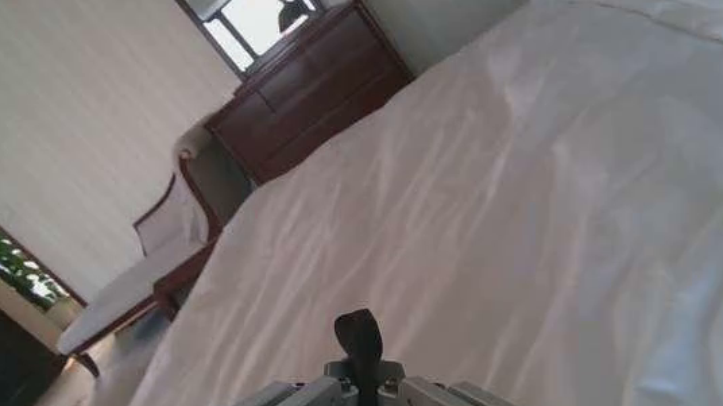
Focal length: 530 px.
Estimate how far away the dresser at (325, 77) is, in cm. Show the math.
Real size ≈ 112.2 cm
Edge pixels: (226, 146), (385, 37)
Size in the image = sqrt((385 - 226)^2 + (146 - 37)^2) = 193 px
Depth = focal length * real size / size in the image = 530 * 112.2 / 193 = 308.1 cm
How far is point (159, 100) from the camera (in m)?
3.583
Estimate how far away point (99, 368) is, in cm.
394.4
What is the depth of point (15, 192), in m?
4.001
